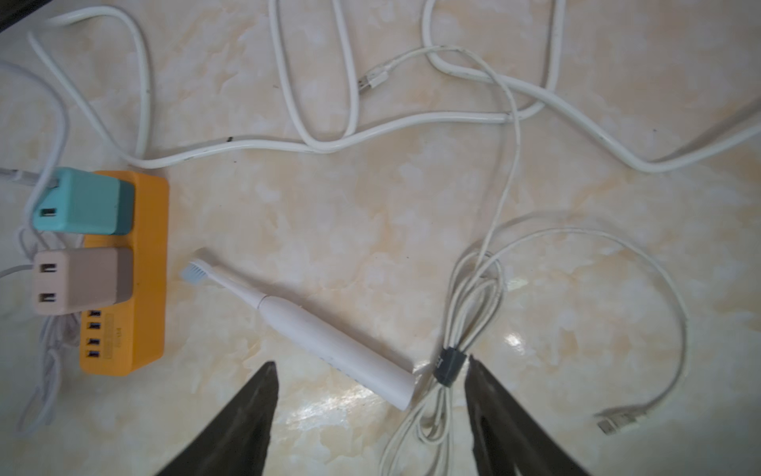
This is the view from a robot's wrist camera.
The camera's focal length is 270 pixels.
Measured horizontally, which side edge of the photo is a longer distance from the orange power strip: left or right?
Right.
Which half of the frame is the worse place to drop a tool that must not touch the orange power strip, left or right?
Left.
